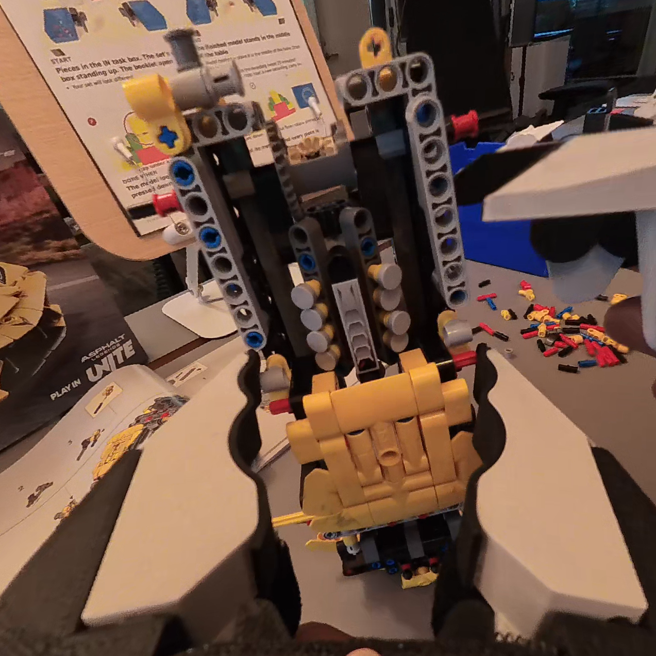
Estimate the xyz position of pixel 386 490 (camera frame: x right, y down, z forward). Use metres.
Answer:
(0.019, 0.053, 0.126)

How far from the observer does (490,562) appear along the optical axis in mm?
62

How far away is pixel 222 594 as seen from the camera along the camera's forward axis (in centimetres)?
6.2

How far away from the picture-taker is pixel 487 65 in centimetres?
149.5

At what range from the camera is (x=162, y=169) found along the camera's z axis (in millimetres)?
461

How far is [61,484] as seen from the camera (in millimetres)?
351

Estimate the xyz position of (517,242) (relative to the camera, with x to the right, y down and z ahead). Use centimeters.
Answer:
(23.6, -10.0, 50.5)

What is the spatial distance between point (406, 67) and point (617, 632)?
12.4cm

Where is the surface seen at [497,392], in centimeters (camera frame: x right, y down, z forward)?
(4.4, 1.7, 10.1)

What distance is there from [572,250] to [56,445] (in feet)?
1.397

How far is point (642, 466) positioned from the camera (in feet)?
0.824

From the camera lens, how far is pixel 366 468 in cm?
12.4

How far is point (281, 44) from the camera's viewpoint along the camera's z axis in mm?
536

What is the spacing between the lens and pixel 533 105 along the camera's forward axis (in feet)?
15.257
